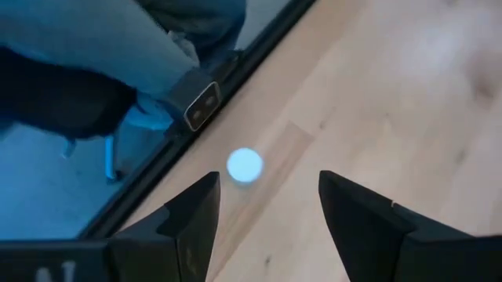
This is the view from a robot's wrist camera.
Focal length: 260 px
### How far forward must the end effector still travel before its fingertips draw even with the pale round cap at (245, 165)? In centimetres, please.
I'd say 8.6 centimetres.

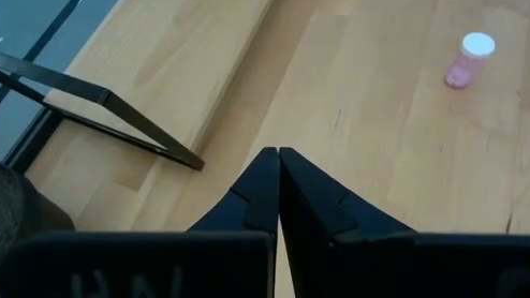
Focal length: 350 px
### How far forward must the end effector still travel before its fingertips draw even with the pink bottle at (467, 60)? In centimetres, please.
I'd say 22.8 centimetres.

